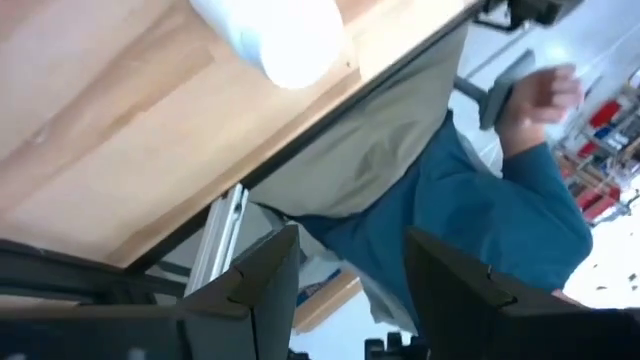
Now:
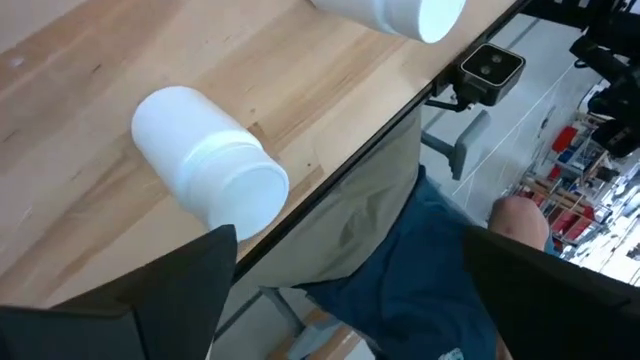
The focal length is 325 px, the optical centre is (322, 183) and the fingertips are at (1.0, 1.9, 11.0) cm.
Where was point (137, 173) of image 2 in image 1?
[186, 29]
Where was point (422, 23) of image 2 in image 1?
out of view
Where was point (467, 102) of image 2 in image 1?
[522, 19]
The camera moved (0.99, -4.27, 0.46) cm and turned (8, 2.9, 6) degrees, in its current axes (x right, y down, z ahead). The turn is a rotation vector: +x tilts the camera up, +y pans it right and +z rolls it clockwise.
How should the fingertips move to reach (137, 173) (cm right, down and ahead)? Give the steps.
In image 1: (186, 29)
Lens distortion: small
Corrected for the turn = (186, 29) rotated by (-8, -2.9, -6) degrees = (161, 94)
Disparity in y = 94 - 173 = -79 px
Pixels from centre = 94 - 183 = -89 px
Depth = (focal length * move down - pixels from centre * move ahead) / disparity = (325 * (-4.27) - (-89) * 0.46) / (-79) = (-1387.75 - (-40.94)) / (-79) = -1346.81 / (-79) = 17.0 cm
Right of the camera = (x - centre x) * depth / focal length = (137 - 322) * 17.0 / 325 = -9.7 cm
Down from the camera = (y - centre y) * depth / focal length = (173 - 183) * 17.0 / 325 = -0.5 cm
From the fingertips = (right, down, depth) - fingertips = (-9.7, -0.5, 17.0) - (1.0, 1.9, 11.0) = (-10.7, -2.4, 6.0) cm
Between the fingers? no
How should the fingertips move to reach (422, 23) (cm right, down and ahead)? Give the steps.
In image 1: out of view, so can't triangulate
Depth ~ 13.7 cm
Right of the camera = (x - centre x) * depth / focal length = (422 - 322) * 13.7 / 325 = 4.2 cm
Down from the camera = (y - centre y) * depth / focal length = (23 - 183) * 13.7 / 325 = -6.7 cm
From the fingertips = (right, down, depth) - fingertips = (4.2, -6.7, 13.7) - (1.0, 1.9, 11.0) = (3.2, -8.6, 2.7) cm
Between the fingers? no
